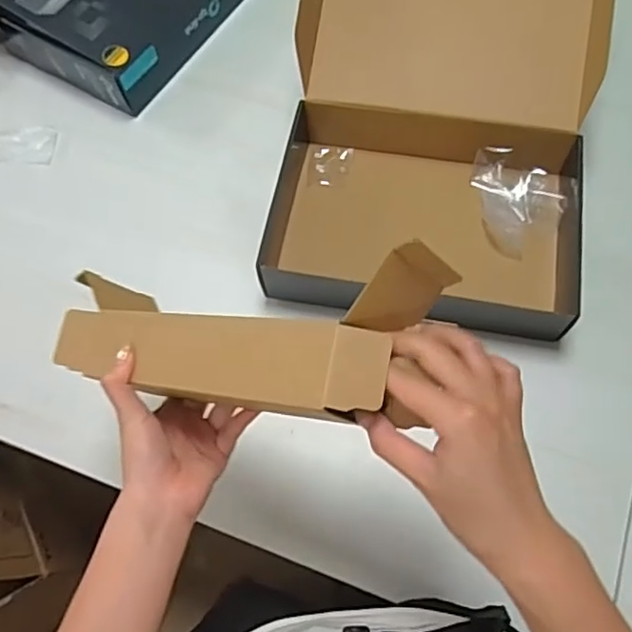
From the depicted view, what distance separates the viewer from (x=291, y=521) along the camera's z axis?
2.125 ft

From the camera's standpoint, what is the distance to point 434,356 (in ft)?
1.128

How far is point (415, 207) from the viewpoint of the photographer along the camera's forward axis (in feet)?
2.519

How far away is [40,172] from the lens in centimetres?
83.8

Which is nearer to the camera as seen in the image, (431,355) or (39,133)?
(431,355)

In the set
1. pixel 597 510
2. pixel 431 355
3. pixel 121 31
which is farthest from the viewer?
pixel 121 31

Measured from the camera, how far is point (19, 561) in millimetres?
867

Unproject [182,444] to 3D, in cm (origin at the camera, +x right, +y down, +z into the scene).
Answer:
(-9.9, 9.5, 47.5)

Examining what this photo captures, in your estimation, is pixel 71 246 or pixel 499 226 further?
pixel 71 246

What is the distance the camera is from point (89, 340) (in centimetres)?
49.1

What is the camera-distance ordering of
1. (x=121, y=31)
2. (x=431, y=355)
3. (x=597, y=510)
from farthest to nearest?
(x=121, y=31)
(x=597, y=510)
(x=431, y=355)

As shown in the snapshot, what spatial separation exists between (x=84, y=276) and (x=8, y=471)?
558 millimetres

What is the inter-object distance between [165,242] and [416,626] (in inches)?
24.50

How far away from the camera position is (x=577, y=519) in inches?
25.29

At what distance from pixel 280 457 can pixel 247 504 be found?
0.187 ft

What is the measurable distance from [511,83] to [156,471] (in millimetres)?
597

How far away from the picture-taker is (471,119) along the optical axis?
738mm

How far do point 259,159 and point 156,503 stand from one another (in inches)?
23.20

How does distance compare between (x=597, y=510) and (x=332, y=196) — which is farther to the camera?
(x=332, y=196)

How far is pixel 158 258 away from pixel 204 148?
6.66 inches

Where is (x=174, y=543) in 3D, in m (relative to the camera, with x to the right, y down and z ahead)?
(-0.092, 0.149, 0.420)

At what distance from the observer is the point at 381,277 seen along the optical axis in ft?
1.135

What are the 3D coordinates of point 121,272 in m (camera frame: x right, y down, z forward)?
(-0.268, -0.062, 0.876)
